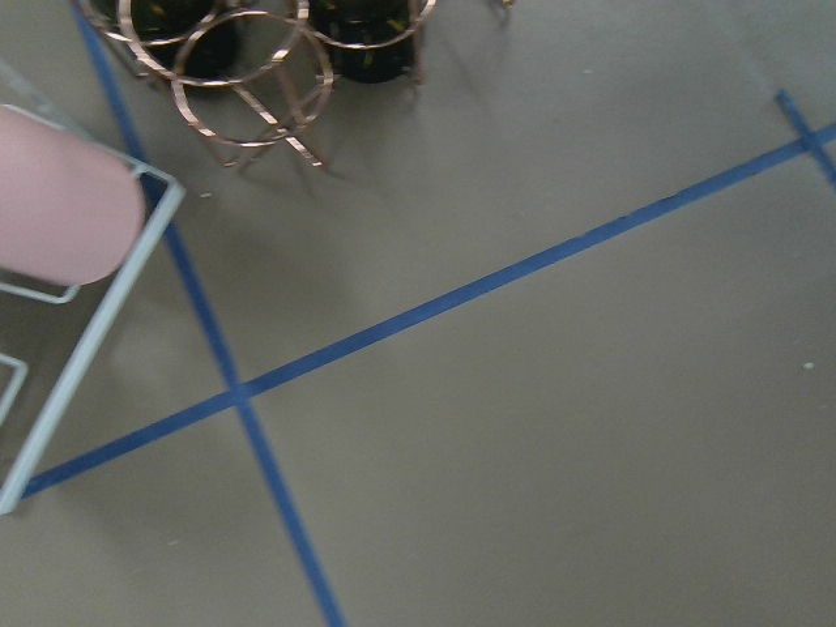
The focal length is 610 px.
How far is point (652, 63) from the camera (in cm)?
40.7
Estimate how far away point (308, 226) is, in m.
0.39
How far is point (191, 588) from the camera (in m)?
0.34
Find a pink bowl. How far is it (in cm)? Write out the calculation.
Location: (71, 196)
Endpoints: (72, 135), (72, 284)
Apparent span = 284 − 135 = 149 px
Actual span ≈ 7.3 cm
Distance from the camera = focal length × actual span / apparent span = 610 × 7.3 / 149 = 29.9 cm
